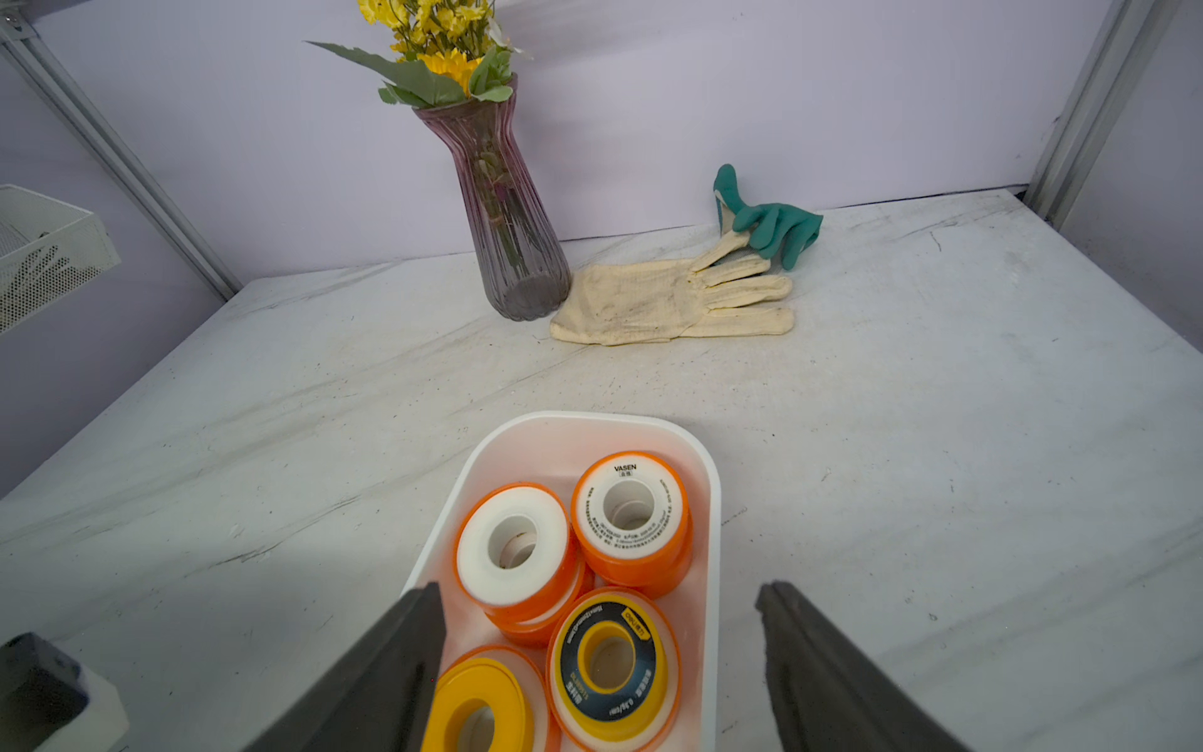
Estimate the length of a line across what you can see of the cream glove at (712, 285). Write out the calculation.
Physical size ≈ 23.7 cm
Endpoints: (569, 295), (791, 280)
Apparent size = √((791 - 569)² + (295 - 280)²) = 223 px
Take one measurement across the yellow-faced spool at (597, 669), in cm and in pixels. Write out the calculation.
Physical size ≈ 6.6 cm
Endpoints: (547, 669), (679, 669)
Apparent size = 679 - 547 = 132 px
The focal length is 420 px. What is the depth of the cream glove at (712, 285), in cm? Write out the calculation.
Distance = focal length · physical size / apparent size = 420 · 23.7 / 223 = 44.6 cm
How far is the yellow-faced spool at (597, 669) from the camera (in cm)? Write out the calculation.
Distance = focal length · physical size / apparent size = 420 · 6.6 / 132 = 21.0 cm
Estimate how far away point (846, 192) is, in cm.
51.7
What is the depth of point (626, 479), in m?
0.27
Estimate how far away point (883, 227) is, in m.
0.48
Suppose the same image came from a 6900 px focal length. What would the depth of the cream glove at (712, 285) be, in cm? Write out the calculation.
Distance = focal length · physical size / apparent size = 6900 · 23.7 / 223 = 733.3 cm
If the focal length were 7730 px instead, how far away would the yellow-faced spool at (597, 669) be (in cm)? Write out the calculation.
Distance = focal length · physical size / apparent size = 7730 · 6.6 / 132 = 386.5 cm
